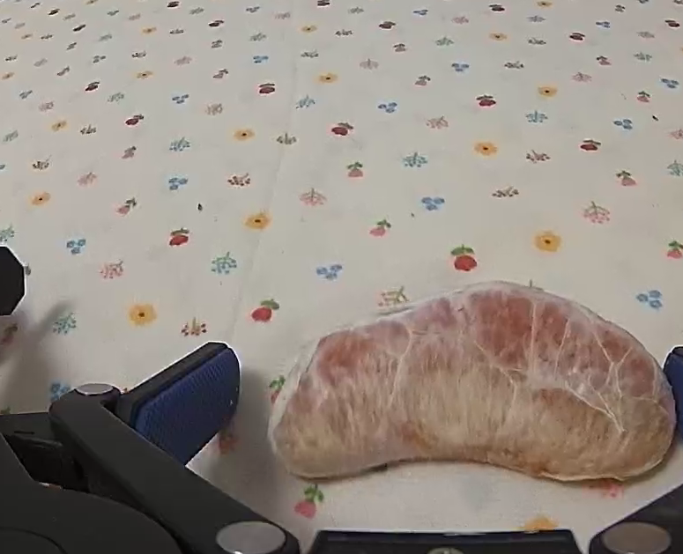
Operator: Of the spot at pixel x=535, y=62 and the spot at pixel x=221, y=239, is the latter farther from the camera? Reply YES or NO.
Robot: NO
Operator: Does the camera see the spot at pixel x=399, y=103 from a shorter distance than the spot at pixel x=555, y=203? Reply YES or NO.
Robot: NO
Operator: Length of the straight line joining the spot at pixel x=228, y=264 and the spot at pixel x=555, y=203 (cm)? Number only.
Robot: 10.2
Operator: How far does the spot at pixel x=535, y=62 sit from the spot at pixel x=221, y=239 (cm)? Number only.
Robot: 15.2
